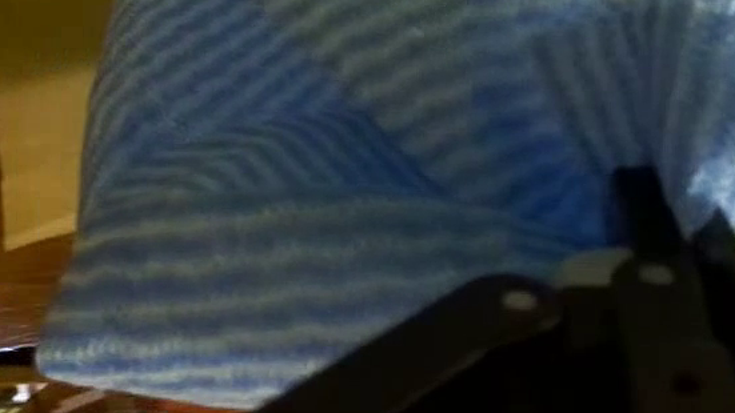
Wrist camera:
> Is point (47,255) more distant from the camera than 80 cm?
no
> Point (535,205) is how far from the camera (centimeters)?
I'd say 16.4 cm.
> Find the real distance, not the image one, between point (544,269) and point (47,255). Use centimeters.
roughly 47.8 cm
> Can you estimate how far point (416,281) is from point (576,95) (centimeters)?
The distance is about 4.1 cm.
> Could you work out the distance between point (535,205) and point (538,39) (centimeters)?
Best guess: 2.9 cm.
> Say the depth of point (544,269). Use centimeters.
Looks like 15.9 cm.
